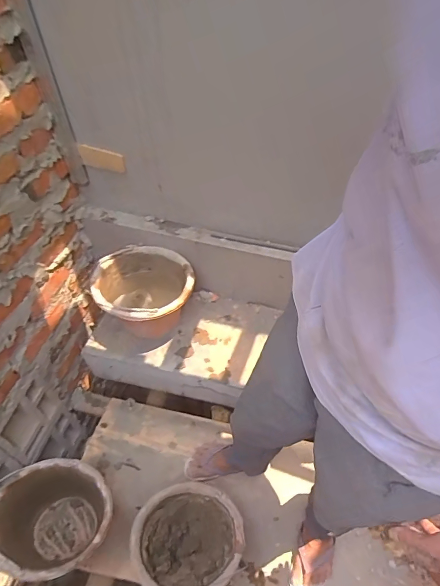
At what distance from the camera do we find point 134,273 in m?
1.10

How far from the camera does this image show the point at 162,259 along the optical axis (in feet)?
3.67

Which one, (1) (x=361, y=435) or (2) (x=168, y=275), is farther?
(2) (x=168, y=275)

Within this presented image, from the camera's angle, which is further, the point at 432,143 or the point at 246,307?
the point at 246,307

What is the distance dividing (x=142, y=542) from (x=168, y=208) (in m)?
0.81

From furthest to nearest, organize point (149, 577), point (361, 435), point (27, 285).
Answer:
point (27, 285)
point (149, 577)
point (361, 435)

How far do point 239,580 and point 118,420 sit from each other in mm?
561

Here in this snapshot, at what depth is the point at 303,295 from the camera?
1.407 feet

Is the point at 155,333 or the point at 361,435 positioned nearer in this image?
the point at 361,435

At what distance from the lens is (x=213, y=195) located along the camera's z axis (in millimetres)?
953

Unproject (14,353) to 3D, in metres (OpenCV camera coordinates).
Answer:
(-0.471, 0.150, 0.946)

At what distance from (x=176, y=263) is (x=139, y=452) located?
56.0cm

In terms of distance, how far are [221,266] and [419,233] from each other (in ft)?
2.95

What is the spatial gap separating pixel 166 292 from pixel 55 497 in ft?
1.97

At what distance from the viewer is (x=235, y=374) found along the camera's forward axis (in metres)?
0.99

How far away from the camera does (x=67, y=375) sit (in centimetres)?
118.2

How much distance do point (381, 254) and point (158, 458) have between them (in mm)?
1037

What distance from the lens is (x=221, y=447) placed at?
1.09 metres

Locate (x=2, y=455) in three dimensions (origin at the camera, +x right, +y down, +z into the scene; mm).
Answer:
(-510, 396, 941)

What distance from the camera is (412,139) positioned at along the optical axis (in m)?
0.17

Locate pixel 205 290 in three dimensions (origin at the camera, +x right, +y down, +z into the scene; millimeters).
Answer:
(-33, 0, 1151)

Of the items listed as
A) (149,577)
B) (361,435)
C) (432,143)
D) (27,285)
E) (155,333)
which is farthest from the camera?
(155,333)

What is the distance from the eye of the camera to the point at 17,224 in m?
0.91
